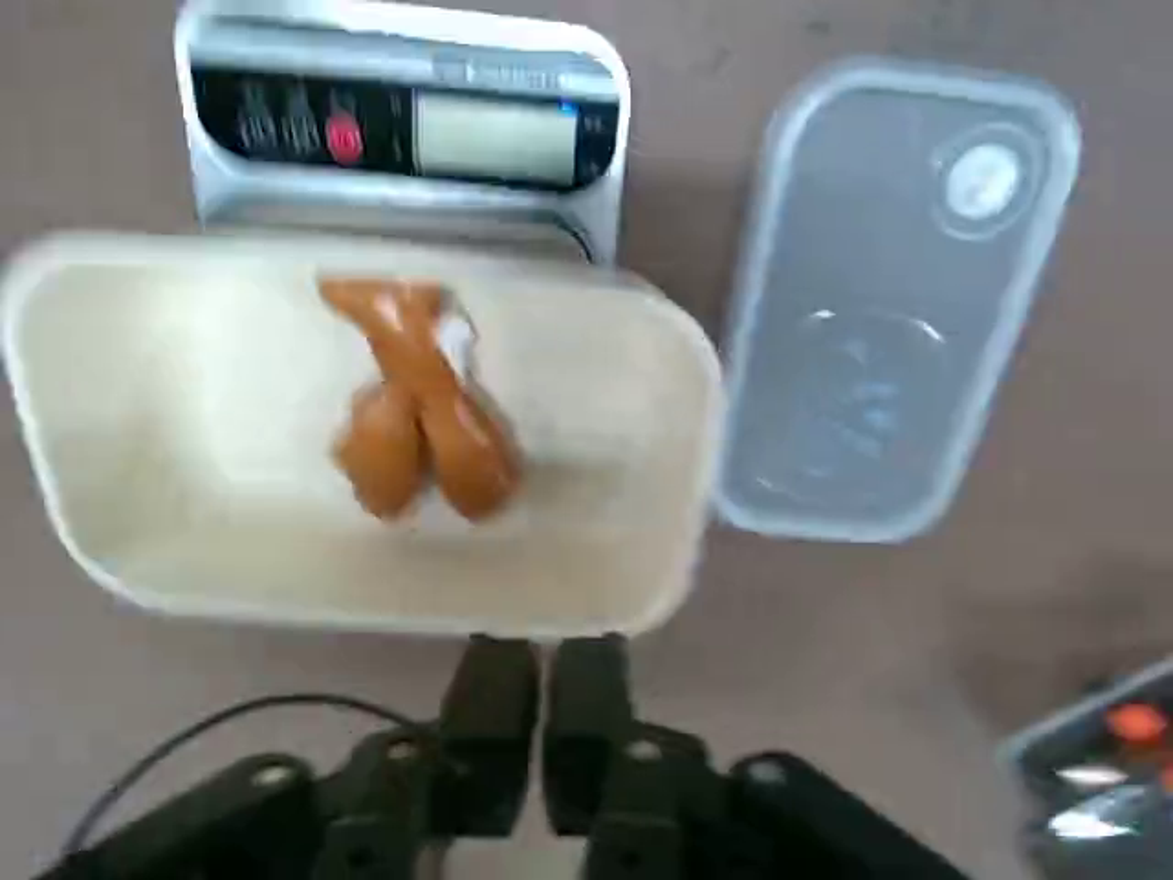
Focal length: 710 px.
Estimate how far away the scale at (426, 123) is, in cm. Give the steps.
Actual size ≈ 14.8 cm
Edges: (182, 102), (625, 146)
Apparent size = √((625 − 182)² + (146 − 102)²) = 445 px
Depth = focal length × actual size / apparent size = 710 × 14.8 / 445 = 23.6 cm
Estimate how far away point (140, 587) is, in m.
0.225
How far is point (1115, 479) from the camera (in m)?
0.317
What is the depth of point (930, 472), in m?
0.314
